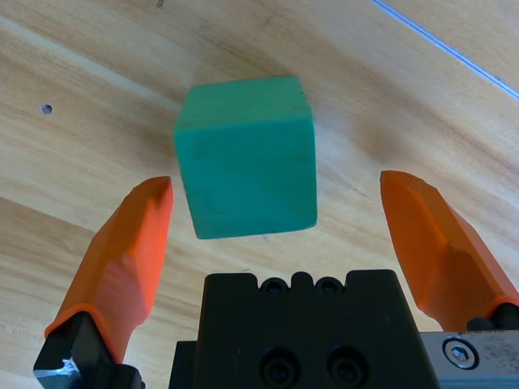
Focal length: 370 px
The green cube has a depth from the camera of 11 cm.
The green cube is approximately 4 cm in width.
